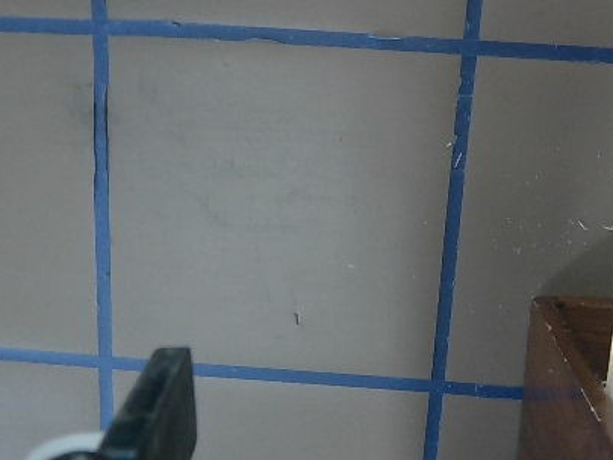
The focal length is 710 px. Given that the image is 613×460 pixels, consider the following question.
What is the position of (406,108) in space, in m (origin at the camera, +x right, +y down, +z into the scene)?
(0.065, -0.079, 0.451)

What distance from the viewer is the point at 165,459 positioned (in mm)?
130

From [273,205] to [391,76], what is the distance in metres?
0.116

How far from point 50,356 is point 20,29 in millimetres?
230

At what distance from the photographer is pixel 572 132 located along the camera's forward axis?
1.458 ft

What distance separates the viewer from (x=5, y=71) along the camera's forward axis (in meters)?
0.473

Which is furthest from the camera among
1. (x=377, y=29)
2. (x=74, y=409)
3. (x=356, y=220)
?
(x=74, y=409)

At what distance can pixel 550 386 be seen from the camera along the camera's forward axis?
1.388 ft

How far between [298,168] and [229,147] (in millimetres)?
48

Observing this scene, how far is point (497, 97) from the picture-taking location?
0.443 m

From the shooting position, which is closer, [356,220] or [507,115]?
[507,115]

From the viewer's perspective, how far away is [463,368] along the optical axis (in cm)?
49.8

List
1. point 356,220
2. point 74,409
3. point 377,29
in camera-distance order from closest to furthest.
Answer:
point 377,29 → point 356,220 → point 74,409

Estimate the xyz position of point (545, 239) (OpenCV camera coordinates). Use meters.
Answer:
(0.160, 0.007, 0.466)

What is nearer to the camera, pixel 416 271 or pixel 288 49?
pixel 288 49

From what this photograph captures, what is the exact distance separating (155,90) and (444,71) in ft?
0.618

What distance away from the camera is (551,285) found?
0.474 m

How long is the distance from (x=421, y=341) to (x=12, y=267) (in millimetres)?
290

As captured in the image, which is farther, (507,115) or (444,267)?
(444,267)

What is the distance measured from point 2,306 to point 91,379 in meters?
0.081

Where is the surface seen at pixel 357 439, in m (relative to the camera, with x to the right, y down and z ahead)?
(0.038, 0.151, 0.522)

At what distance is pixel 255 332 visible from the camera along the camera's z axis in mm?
507

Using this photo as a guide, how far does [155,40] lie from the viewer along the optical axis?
1.498 feet
